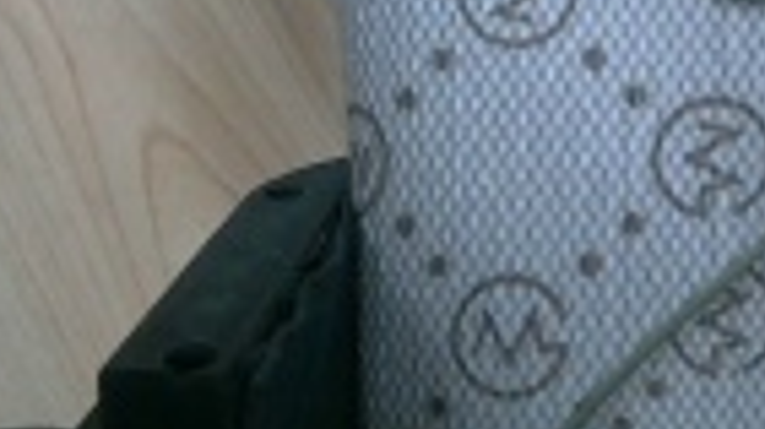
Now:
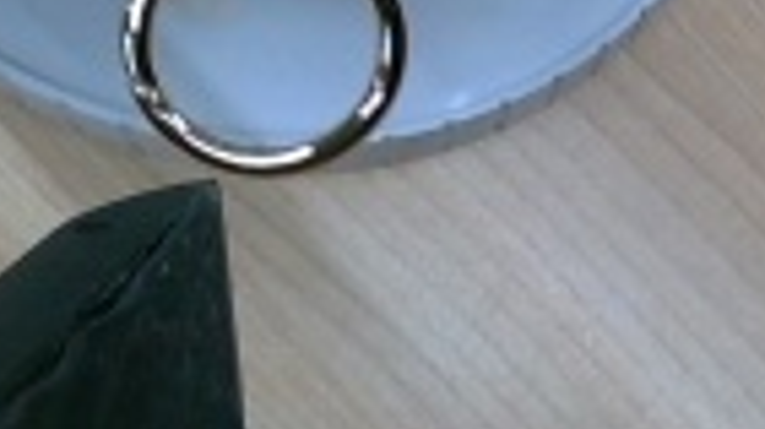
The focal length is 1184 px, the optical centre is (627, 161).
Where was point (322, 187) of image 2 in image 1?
hidden
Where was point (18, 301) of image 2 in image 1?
on the gripper
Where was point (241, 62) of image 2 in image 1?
out of view
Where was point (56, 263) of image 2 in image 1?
on the gripper
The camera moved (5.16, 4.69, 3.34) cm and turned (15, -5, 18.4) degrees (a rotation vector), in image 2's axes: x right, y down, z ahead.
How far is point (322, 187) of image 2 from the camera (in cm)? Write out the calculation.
Match in image 1: hidden, so can't triangulate
Estimated depth ≈ 20.0 cm
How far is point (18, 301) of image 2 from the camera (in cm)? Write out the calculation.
Match in image 1: it moves with the camera, so can't triangulate
Estimated depth ≈ 7.5 cm
